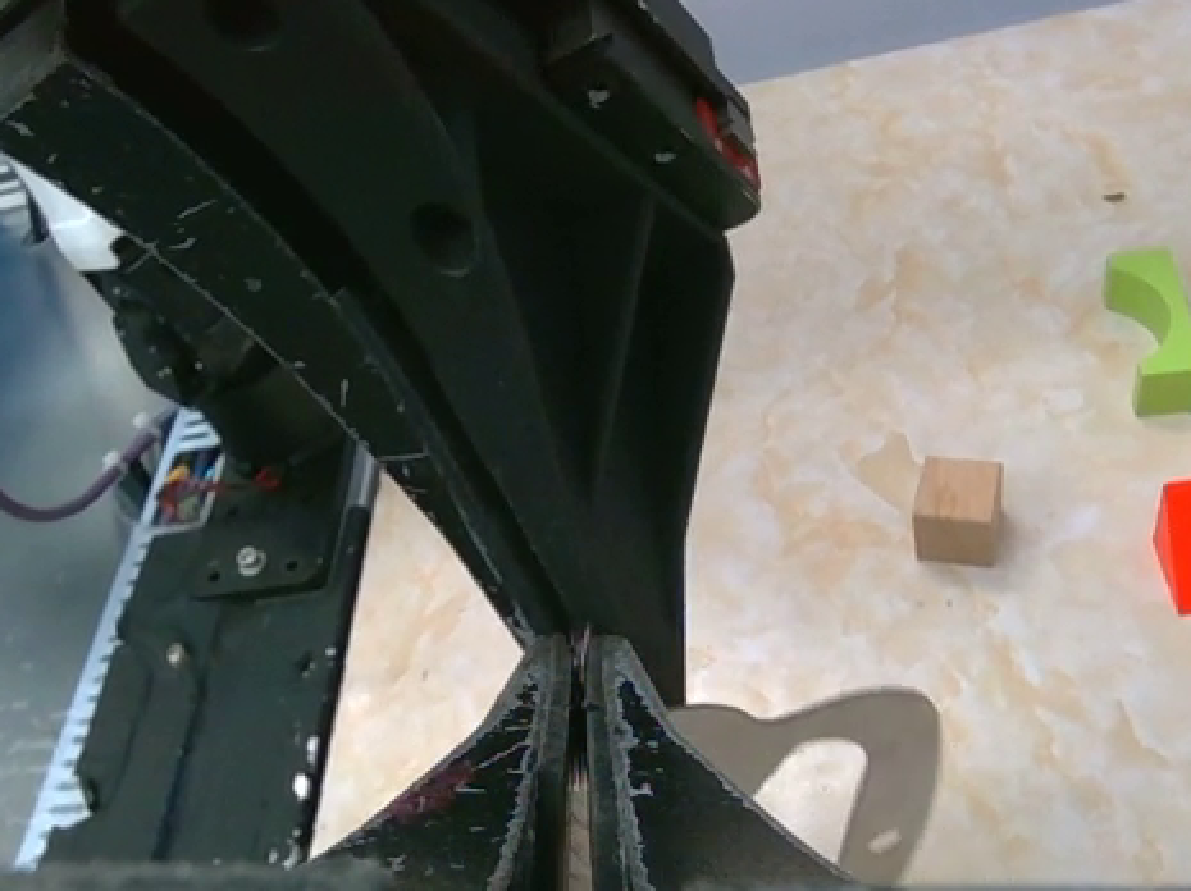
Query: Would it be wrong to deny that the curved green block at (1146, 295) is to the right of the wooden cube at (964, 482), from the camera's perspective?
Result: yes
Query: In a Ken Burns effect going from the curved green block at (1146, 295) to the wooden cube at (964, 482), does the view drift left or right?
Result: left
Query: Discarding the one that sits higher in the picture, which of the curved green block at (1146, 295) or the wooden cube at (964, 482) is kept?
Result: the wooden cube
